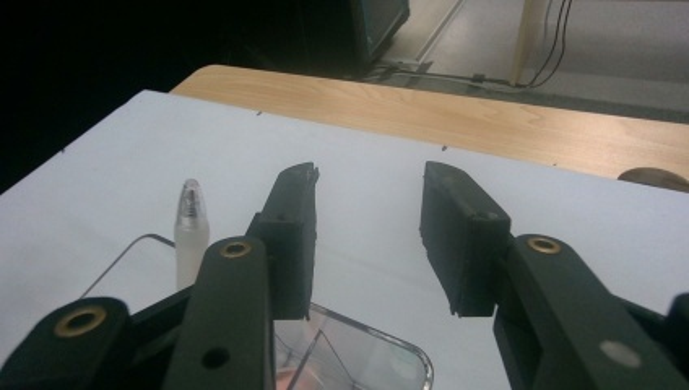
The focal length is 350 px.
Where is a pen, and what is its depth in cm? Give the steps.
Position in the image: (192, 231)
Opposite edges: (174, 234), (208, 234)
Size in pixels = 208 - 174 = 34 px
Actual size ≈ 1.2 cm
Distance from the camera = focal length × actual size / size in pixels = 350 × 1.2 / 34 = 12.4 cm
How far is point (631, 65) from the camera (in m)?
1.43
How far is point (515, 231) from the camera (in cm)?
23.4
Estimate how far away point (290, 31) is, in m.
1.33
